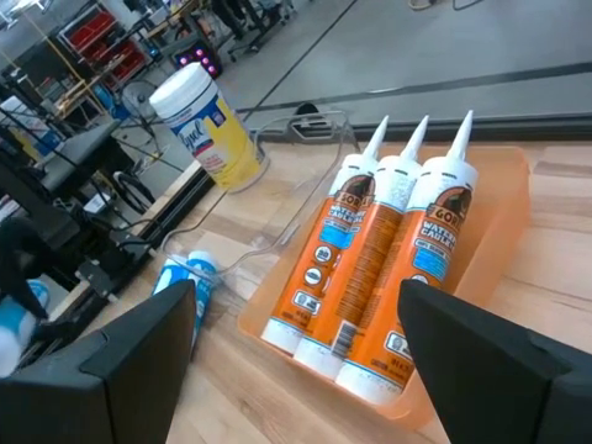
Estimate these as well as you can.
more distant: point (392, 302) or point (580, 119):
Point (580, 119)
nearest to cam (point (313, 24)|point (370, 105)):
Point (370, 105)
point (527, 221) to point (313, 24) dist:
430.0cm
